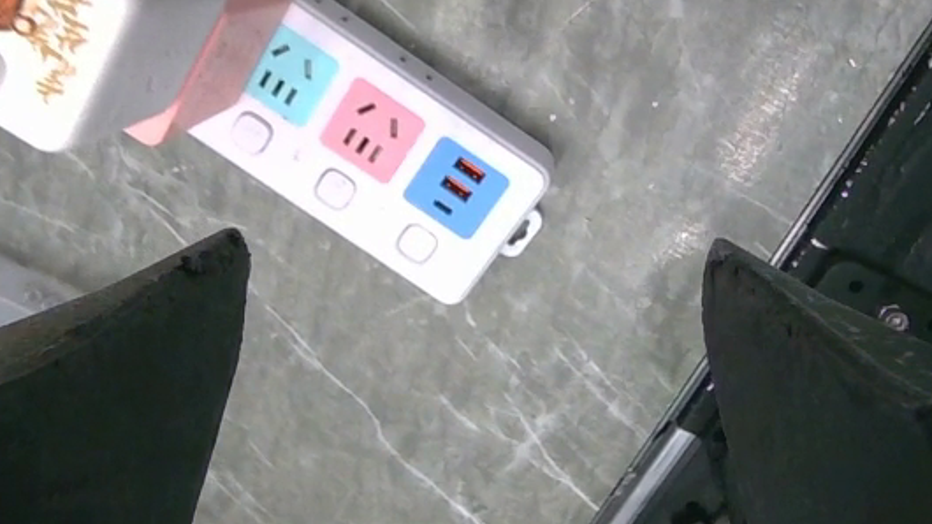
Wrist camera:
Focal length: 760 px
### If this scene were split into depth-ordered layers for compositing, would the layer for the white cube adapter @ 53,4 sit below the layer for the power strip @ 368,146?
no

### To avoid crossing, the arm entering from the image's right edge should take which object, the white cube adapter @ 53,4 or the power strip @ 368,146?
the power strip

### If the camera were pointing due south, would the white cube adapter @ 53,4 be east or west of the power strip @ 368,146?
east

